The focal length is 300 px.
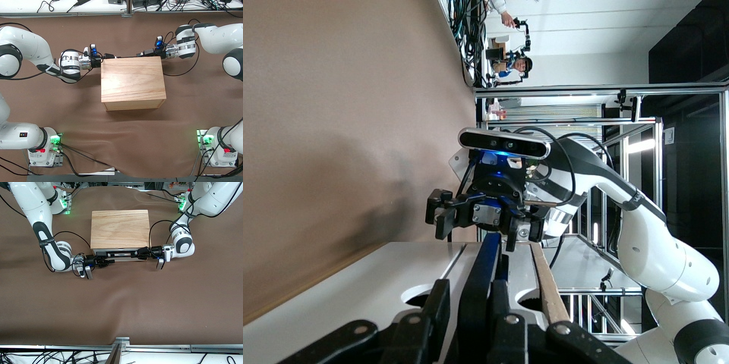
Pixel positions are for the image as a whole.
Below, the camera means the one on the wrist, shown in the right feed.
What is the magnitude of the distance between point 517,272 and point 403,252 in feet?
0.541

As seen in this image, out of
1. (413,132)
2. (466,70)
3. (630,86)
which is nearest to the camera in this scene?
(413,132)

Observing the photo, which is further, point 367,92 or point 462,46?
point 462,46

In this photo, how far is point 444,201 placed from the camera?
0.348 m

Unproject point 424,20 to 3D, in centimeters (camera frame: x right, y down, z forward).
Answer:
(-13.8, -35.6, 63.2)

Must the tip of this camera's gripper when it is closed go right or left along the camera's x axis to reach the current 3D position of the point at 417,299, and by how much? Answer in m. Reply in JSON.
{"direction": "left", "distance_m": 0.053}

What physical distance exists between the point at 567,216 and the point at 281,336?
1.451 ft

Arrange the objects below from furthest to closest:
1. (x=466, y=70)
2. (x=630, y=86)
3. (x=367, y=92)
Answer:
(x=630, y=86) > (x=466, y=70) > (x=367, y=92)

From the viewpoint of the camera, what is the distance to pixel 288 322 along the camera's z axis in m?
0.198

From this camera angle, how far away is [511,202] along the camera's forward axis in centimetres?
33.6

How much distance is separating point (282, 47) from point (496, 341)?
0.282m

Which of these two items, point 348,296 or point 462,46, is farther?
point 462,46

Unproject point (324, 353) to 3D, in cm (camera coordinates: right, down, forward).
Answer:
(-5.4, 5.5, 9.5)

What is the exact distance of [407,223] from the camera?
0.520 meters

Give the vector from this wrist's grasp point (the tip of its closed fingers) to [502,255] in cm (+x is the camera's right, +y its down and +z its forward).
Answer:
(2.4, 0.5, 11.9)

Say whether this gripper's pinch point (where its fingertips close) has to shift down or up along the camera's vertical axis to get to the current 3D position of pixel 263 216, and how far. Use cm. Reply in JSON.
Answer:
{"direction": "up", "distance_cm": 3.9}

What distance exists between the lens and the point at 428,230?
635mm

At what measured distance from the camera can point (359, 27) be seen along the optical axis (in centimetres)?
36.4

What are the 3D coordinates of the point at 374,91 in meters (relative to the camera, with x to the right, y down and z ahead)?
(-0.157, -0.130, 0.401)

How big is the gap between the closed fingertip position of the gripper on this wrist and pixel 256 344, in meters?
0.131

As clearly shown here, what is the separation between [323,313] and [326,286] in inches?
2.21

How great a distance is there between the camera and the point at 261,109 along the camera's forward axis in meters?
0.222

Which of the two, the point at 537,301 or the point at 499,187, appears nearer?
the point at 537,301

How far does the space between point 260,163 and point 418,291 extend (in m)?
0.160

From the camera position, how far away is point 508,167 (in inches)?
14.25

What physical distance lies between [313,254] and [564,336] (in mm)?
262

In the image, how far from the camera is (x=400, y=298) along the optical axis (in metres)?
0.231
